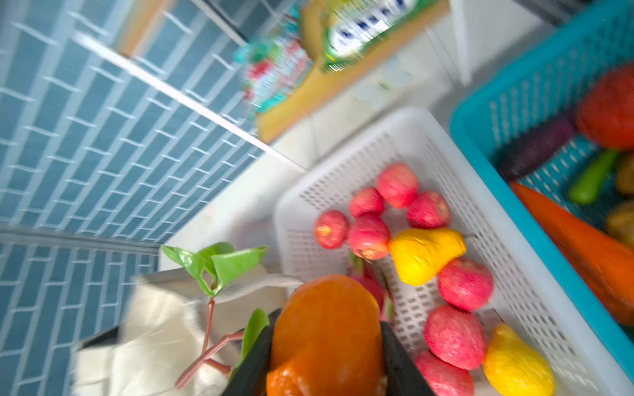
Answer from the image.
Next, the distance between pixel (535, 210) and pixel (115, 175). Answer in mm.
841 mm

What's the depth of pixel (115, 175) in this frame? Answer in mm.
577 mm

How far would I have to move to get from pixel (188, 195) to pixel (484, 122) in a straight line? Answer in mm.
772 mm

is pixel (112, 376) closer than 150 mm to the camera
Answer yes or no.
no

